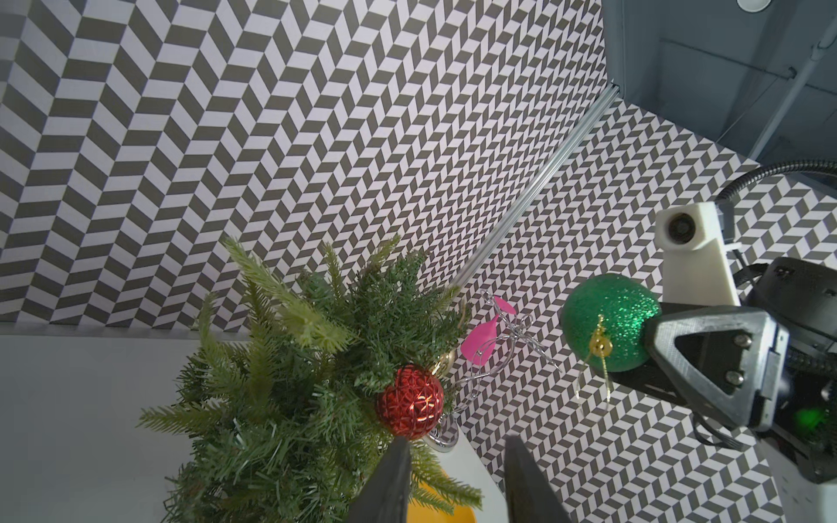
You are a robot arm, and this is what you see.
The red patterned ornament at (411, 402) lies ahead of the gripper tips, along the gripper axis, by 9 cm.
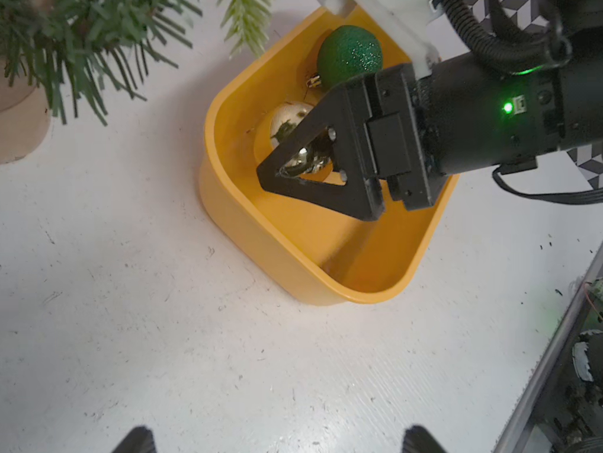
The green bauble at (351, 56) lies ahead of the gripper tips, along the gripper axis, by 30 cm.
